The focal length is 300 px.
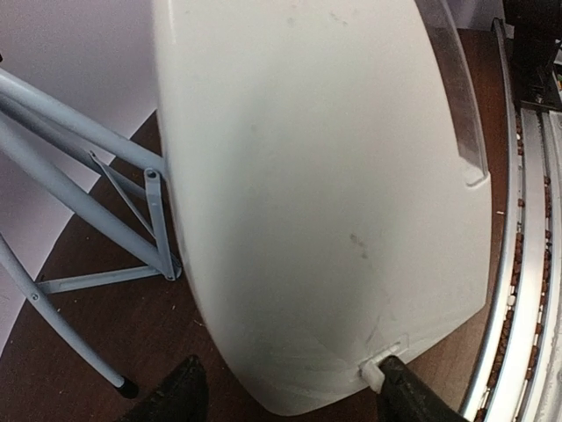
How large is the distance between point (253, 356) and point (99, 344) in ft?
1.127

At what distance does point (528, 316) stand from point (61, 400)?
54.0cm

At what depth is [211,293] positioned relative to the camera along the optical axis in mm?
69

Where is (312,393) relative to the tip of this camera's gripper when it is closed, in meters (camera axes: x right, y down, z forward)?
(0.007, 0.010, 0.001)

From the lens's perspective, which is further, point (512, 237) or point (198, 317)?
point (198, 317)

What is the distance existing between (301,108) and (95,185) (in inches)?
25.47

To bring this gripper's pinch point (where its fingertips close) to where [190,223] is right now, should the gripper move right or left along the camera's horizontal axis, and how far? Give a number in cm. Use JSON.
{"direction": "left", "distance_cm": 2.2}

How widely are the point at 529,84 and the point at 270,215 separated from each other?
42.6cm

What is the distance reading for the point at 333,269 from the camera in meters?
0.072

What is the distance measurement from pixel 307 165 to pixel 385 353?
7.2cm

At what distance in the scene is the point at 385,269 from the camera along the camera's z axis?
0.076 meters

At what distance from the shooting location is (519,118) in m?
0.269

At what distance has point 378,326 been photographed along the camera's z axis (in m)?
0.085

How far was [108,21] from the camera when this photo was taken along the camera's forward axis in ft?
1.598

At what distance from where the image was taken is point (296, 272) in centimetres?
7.0

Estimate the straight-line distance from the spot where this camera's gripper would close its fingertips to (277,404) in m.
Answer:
0.018

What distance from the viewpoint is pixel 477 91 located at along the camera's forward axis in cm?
31.4

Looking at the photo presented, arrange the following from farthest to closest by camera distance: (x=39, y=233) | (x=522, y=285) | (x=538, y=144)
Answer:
(x=39, y=233), (x=538, y=144), (x=522, y=285)

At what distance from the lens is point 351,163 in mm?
62

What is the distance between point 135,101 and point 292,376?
72.0 centimetres

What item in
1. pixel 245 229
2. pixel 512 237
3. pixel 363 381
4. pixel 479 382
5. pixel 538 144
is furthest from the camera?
pixel 538 144

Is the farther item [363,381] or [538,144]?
[538,144]

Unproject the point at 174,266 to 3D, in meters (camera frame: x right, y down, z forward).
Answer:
(-0.121, 0.050, 0.296)

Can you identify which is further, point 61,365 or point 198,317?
point 61,365

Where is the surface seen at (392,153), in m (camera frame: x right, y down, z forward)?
(0.024, -0.015, 0.063)

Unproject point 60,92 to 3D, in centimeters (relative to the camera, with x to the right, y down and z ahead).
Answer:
(-47.9, -26.6, 45.3)

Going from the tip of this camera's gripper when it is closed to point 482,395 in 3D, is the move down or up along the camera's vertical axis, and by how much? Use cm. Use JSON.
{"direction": "down", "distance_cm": 7.4}
